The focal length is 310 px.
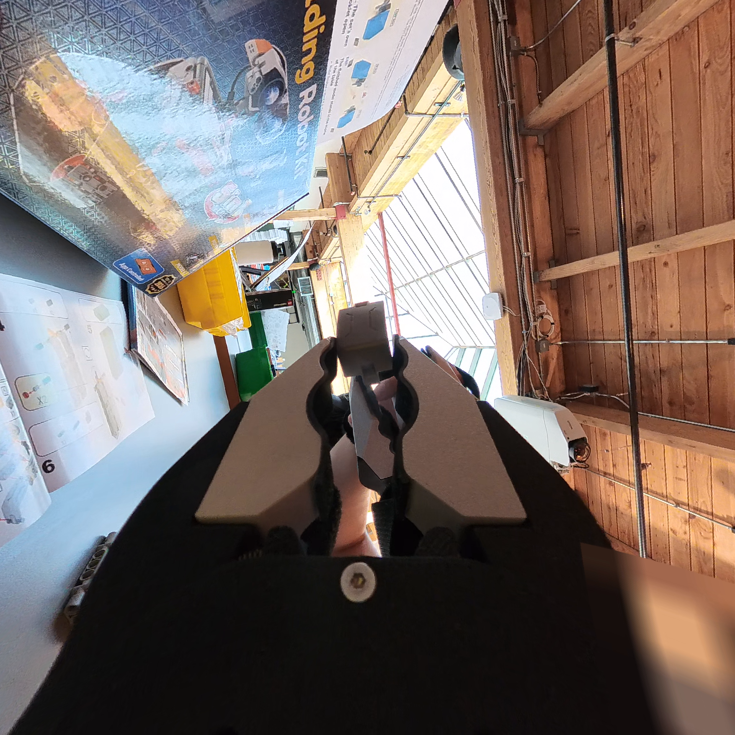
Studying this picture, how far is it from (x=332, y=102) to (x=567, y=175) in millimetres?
3072

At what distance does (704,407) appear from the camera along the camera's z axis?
2.045 m

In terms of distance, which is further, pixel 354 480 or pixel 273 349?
pixel 273 349

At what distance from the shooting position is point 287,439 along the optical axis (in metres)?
0.082

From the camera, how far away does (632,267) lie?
2283 mm

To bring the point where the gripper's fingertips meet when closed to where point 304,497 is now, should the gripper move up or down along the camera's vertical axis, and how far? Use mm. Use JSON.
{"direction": "down", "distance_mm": 44}

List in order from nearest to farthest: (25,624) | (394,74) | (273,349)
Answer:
(25,624) → (394,74) → (273,349)

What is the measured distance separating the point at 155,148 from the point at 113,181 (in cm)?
3.2

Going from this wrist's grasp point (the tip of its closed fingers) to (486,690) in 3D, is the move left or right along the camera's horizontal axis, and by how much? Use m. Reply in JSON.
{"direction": "right", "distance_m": 0.016}

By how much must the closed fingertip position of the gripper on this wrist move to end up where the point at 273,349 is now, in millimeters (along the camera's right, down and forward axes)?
(-561, -92, 1689)

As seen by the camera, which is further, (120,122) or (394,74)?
(394,74)

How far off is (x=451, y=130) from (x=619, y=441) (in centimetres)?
467.4

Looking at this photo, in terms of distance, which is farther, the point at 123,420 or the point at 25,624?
the point at 123,420

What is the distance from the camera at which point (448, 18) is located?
3.375m

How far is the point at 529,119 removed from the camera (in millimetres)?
2502

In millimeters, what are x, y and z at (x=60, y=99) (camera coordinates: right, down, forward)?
(-136, -119, 137)

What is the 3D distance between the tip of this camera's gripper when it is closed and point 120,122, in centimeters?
17.3

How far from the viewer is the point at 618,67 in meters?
2.016

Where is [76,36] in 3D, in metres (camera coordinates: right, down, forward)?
(-0.117, -0.133, 0.124)

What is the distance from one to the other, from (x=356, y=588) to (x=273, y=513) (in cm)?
2.3

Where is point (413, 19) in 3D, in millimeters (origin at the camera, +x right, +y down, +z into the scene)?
(51, -384, 340)

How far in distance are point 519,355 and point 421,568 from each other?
3107 millimetres

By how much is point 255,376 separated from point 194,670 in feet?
3.267

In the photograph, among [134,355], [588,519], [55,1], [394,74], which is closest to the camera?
[588,519]

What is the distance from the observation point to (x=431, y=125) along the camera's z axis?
4204 millimetres

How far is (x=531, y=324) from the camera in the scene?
2.786 meters

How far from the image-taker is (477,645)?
0.043 metres
